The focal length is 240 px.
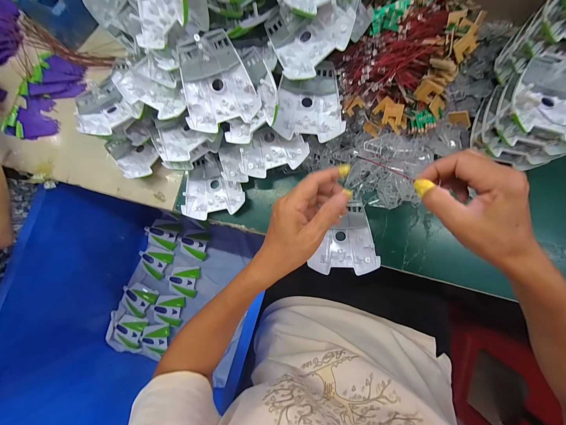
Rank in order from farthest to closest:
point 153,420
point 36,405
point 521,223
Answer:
point 36,405
point 153,420
point 521,223

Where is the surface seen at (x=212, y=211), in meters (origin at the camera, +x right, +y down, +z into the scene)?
(-0.115, -0.002, 0.397)

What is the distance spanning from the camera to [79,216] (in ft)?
1.954

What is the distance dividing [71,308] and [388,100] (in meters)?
0.861

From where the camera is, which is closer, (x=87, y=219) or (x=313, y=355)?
(x=313, y=355)

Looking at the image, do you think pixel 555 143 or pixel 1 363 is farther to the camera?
pixel 1 363

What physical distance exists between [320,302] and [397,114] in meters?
0.346

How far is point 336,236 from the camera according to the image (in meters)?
0.380

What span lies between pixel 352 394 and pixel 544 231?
37.9cm

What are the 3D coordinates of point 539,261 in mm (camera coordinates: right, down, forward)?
(217, 41, 208)

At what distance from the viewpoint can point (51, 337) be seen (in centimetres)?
59.0

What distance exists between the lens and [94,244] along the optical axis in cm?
67.3

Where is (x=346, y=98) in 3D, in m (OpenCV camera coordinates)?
(0.089, -0.160, 0.344)

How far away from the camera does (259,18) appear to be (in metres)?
0.325

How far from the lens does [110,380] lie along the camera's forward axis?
0.706m

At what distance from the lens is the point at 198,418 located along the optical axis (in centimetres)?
26.2

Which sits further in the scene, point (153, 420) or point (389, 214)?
point (389, 214)

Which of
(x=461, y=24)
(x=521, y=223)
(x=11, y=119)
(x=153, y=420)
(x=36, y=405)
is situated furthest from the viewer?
(x=36, y=405)

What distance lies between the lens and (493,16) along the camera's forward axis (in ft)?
1.274

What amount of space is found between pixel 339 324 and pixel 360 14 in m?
0.475

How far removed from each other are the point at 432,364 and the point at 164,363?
1.356 feet

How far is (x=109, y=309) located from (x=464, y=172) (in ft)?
3.100

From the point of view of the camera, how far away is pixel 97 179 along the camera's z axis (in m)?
0.434
